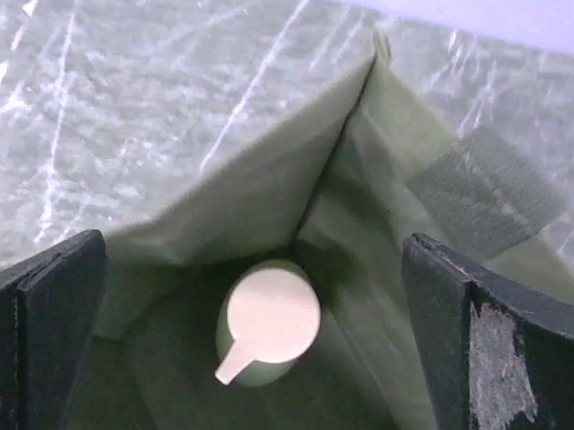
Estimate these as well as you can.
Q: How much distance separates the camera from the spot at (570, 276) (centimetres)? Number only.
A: 16.1
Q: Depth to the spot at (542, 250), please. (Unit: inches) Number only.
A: 6.4
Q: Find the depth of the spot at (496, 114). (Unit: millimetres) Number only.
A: 511
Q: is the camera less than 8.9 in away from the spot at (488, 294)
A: Yes
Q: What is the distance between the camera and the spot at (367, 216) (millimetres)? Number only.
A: 252
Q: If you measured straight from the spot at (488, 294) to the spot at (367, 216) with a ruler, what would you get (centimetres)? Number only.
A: 15.9
